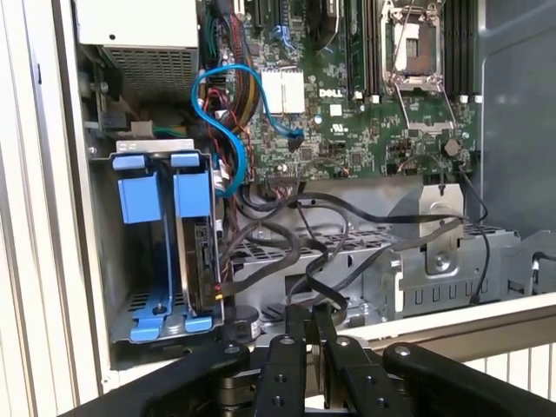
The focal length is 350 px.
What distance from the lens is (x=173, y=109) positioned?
0.33 metres

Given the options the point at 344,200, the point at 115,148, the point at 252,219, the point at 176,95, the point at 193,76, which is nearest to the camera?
the point at 115,148

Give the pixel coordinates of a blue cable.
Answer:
(218,69)

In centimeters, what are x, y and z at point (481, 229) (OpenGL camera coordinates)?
(22.7, -1.8, -37.9)

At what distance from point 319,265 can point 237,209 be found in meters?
0.10

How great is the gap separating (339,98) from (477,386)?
335 millimetres

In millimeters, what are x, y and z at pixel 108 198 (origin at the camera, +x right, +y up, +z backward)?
(-112, 10, -226)

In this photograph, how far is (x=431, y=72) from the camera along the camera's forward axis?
397mm

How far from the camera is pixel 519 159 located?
387mm

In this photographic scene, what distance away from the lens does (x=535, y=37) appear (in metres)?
0.36

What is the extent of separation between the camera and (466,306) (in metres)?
0.34

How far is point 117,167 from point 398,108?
0.32 m

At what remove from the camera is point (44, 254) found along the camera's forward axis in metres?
0.32

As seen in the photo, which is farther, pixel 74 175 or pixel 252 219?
pixel 252 219

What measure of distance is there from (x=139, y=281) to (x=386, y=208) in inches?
11.23

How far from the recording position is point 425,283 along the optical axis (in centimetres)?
32.6

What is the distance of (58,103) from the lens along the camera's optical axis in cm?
31.7

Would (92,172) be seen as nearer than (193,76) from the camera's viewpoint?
Yes

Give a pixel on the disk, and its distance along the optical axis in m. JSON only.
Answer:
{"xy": [196, 253], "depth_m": 0.214}
